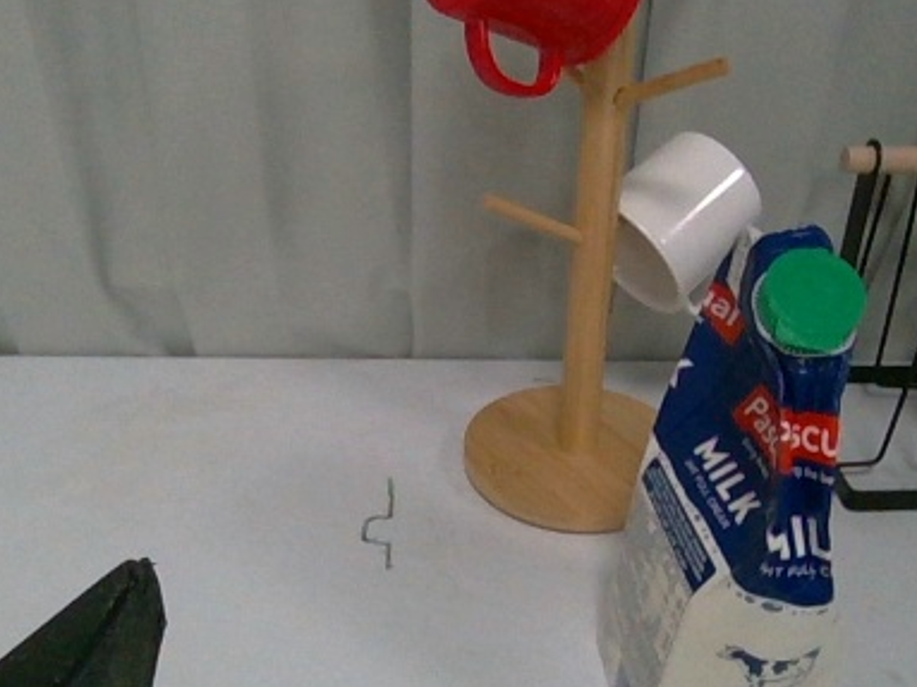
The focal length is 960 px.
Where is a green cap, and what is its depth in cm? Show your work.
Position in the image: (810, 305)
Edges: (755, 301), (865, 301)
Size in the image = 865 − 755 = 110 px
True size ≈ 3.1 cm
Distance from the camera = focal length × true size / size in the image = 960 × 3.1 / 110 = 27.1 cm
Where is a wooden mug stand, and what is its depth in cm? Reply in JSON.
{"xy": [554, 451], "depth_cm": 53.1}
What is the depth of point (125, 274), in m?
0.600
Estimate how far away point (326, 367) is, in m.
0.636
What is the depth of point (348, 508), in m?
0.512
